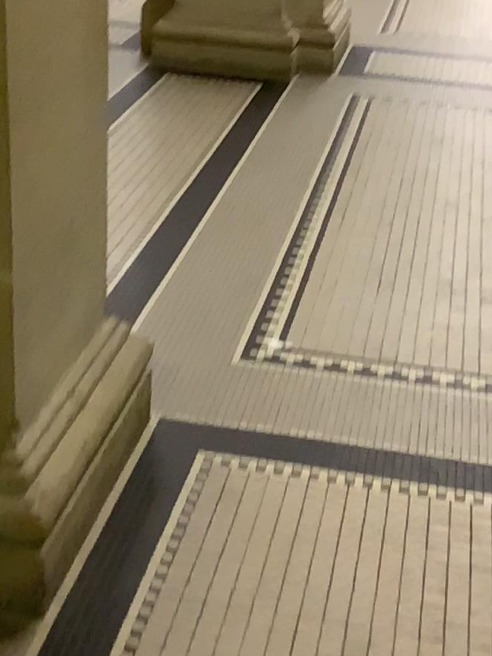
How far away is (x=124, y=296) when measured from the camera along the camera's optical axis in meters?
3.42

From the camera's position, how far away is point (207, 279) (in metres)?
3.55

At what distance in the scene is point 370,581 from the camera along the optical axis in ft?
7.71

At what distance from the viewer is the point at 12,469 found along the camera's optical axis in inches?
87.5

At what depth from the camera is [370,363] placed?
313 cm

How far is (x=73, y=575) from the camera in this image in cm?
232

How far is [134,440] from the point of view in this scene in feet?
9.00

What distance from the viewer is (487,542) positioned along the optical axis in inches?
97.4

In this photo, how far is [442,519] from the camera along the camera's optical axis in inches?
99.8

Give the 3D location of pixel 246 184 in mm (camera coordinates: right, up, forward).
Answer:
(2, 518, 4261)

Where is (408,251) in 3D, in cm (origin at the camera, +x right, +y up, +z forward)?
(52, 25, 379)
